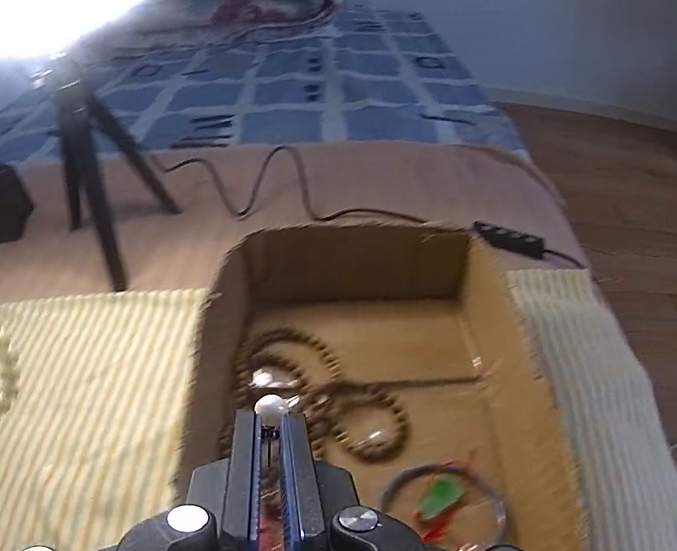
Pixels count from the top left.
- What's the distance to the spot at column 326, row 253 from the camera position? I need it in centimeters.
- 33 cm
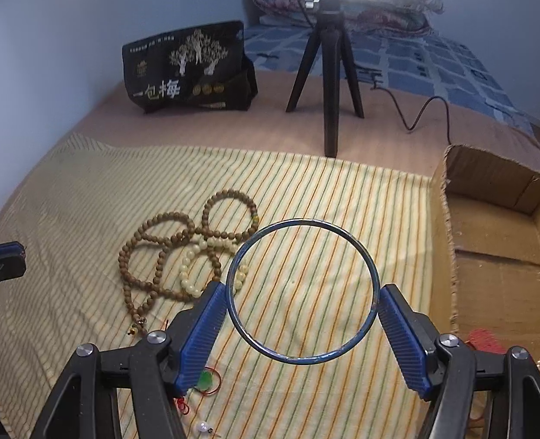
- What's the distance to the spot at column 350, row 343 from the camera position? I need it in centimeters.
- 10 cm
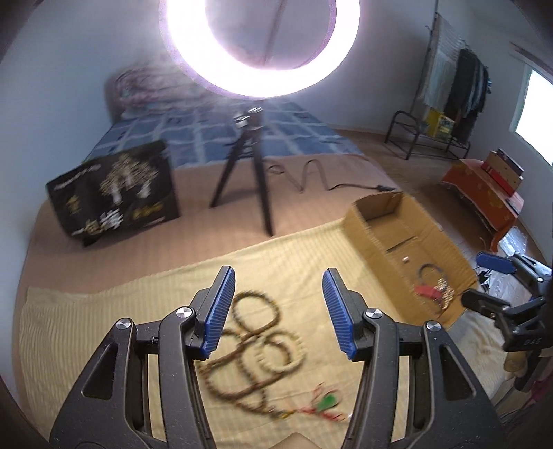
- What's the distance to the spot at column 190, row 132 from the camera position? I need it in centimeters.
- 66 cm
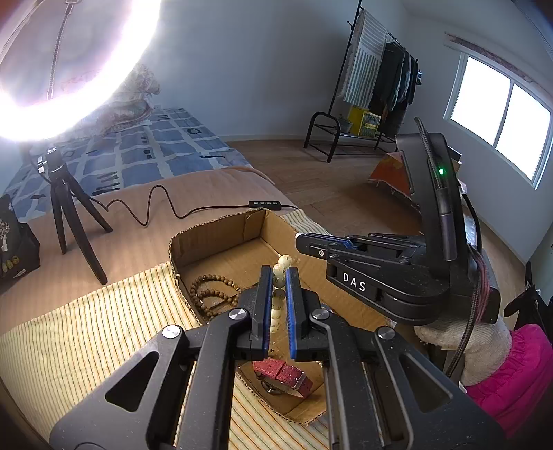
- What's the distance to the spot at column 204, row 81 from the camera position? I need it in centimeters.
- 127 cm
